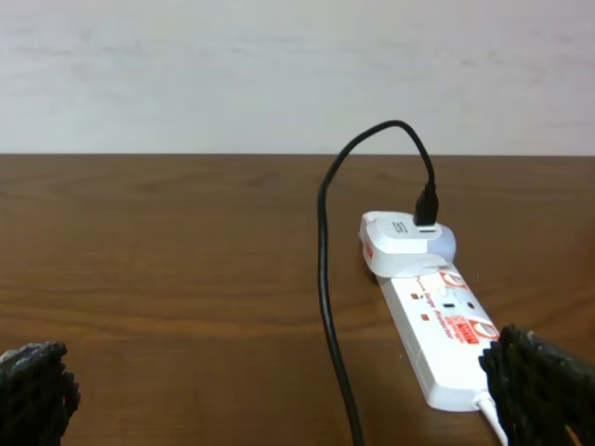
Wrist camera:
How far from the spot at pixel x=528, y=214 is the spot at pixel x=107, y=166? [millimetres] A string stretched from the spot at pixel x=107, y=166 to the spot at pixel x=528, y=214 would measure 521 mm.
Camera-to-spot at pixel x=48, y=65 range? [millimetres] Relative to the camera, the spot at pixel x=48, y=65 sits at a depth of 527 mm.
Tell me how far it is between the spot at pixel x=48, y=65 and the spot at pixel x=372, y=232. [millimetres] Straight-line distance, the spot at pixel x=48, y=65 to the spot at pixel x=372, y=232: 473 mm.
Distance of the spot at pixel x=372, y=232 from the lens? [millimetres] The spot at pixel x=372, y=232 is at a depth of 353 mm.
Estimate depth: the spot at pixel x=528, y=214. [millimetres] The z-distance from the camera to the spot at pixel x=528, y=214 is 499 mm.
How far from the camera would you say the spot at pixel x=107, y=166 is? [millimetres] The scene depth at the spot at pixel x=107, y=166 is 557 mm.
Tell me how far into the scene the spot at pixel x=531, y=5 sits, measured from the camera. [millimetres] In camera coordinates, the spot at pixel x=531, y=5 has a depth of 552 mm.
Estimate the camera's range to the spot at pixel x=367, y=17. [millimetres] From the look of it, the spot at pixel x=367, y=17 is 539 mm from the camera.
